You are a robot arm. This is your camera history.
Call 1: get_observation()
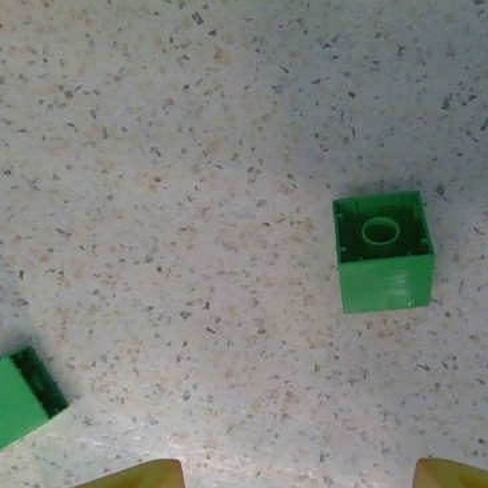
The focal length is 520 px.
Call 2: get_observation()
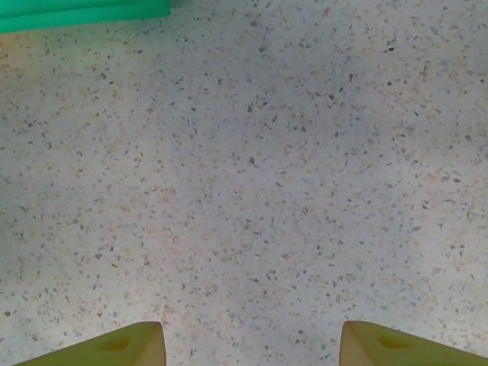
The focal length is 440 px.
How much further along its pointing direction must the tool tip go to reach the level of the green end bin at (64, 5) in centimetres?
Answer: 19.7
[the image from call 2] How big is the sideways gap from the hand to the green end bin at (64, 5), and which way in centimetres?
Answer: 10.5 left
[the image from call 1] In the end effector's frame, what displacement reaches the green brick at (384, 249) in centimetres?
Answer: 3.0 right, then 0.6 up, then 9.8 forward
